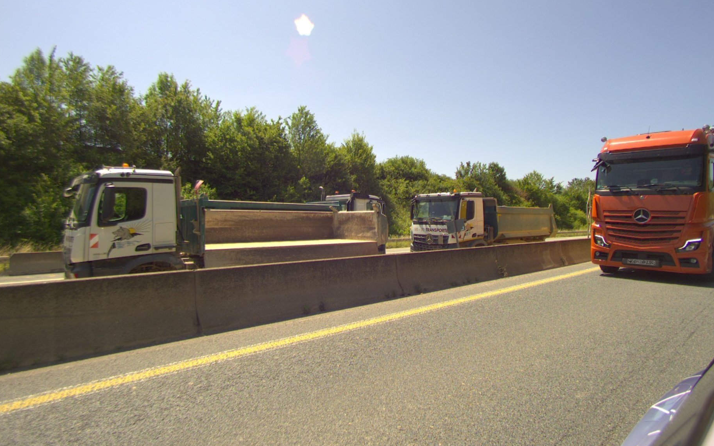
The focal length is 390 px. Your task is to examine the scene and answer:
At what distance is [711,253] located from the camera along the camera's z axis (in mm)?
9015

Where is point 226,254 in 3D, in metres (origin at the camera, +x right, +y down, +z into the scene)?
(-3.25, 0.75, 9.61)

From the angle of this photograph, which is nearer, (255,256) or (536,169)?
(255,256)

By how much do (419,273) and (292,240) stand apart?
6.17 m

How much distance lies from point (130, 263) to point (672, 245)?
41.0 feet

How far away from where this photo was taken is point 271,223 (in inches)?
517

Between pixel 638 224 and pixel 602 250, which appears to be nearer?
pixel 638 224

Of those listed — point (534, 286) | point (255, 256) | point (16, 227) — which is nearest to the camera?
point (534, 286)

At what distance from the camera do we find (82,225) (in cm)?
784

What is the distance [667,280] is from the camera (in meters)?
9.62

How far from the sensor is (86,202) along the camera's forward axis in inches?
312

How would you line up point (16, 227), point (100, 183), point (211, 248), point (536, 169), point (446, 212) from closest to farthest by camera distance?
point (100, 183), point (211, 248), point (446, 212), point (16, 227), point (536, 169)

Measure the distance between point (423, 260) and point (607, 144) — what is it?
6557mm

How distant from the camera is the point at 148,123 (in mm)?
30564

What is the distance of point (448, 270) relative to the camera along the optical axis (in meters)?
8.99

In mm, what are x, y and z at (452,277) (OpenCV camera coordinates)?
(2208, 1201, 8948)

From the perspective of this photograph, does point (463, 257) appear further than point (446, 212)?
No

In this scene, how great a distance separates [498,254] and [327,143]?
3513cm

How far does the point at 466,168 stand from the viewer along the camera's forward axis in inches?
2416

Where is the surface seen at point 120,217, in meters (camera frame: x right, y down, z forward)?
(-5.04, -0.11, 8.19)

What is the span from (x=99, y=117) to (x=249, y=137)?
37.7 ft

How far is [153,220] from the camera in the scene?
8614mm

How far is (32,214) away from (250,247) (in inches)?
771
